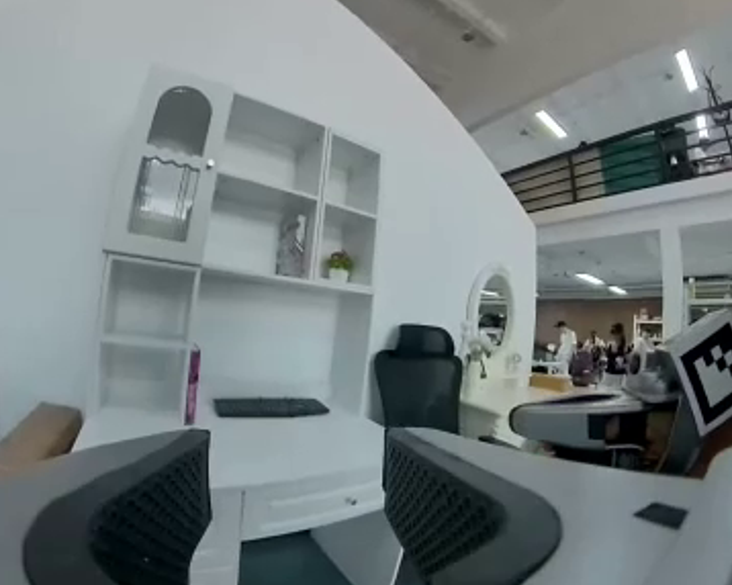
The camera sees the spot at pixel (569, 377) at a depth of 221.9 cm.
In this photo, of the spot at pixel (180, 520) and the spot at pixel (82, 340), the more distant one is the spot at pixel (82, 340).
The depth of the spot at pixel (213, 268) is 93.7 cm.
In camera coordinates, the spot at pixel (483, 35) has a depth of 489.9 cm.
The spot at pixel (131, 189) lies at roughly 74.8 cm from the camera.
